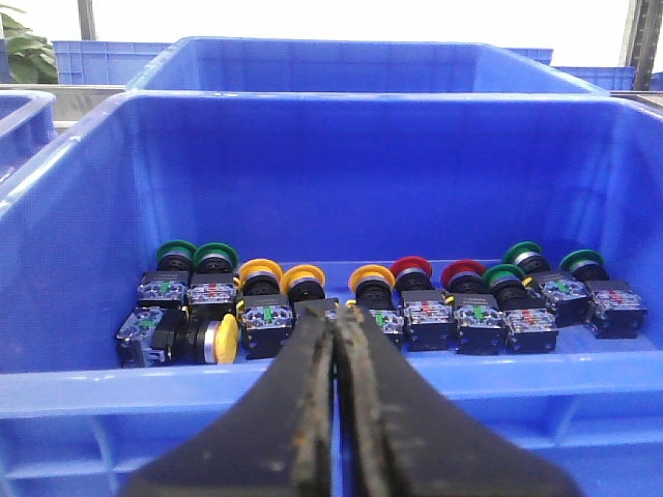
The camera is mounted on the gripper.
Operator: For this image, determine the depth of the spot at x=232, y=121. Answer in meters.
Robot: The camera is 0.41 m from the spot at x=232, y=121.
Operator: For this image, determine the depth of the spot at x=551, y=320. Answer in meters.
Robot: The camera is 0.38 m from the spot at x=551, y=320.
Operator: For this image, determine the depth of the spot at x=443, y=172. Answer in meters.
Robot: The camera is 0.45 m from the spot at x=443, y=172.
